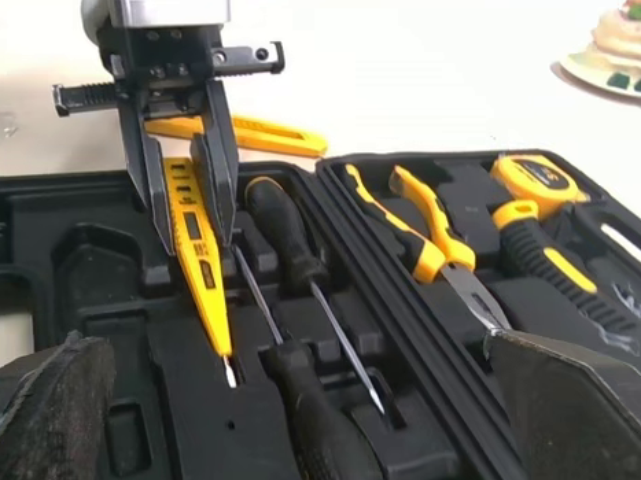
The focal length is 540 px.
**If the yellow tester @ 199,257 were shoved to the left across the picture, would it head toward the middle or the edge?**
the edge

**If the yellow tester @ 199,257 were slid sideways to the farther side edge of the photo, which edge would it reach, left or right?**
right

